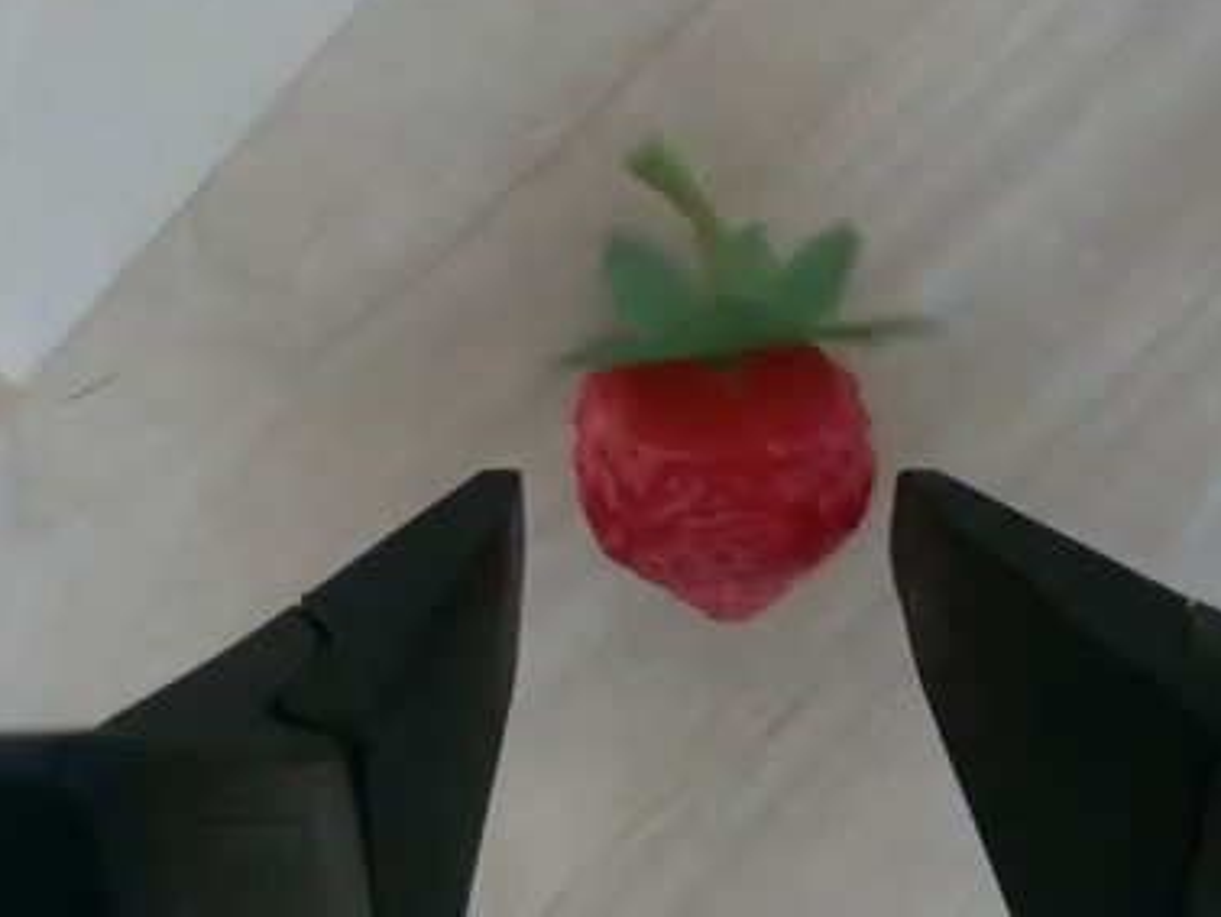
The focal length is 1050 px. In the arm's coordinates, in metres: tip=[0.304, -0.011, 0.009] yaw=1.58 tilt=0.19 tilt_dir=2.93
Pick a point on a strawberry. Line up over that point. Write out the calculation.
Strawberry: pixel (723, 452)
Going straight down, the gripper lands at: (717, 527)
Gap right in the picture ≈ 0.000 m
Gap up in the picture ≈ 0.010 m
Picture right, in the arm's axes = (cos(yaw), sin(yaw)) = (cos(1.58), sin(1.58)) = (-0.009, 1.000)
Picture up, in the arm's axes = (-sin(yaw), cos(yaw)) = (-1.000, -0.009)
Move = gap right × picture right + gap up × picture up = 0.000 × (-0.009, 1.000) + 0.010 × (-1.000, -0.009) = (-0.010, 0.000) m
Goal = tip + move = (0.304, -0.011) + (-0.010, 0.000) = (0.294, -0.011) m
Length of the move = √((-0.010)² + 0.000²) = 0.010 m
Lined up already (within 0.02 m)? 0.010 < 0.02, so yes
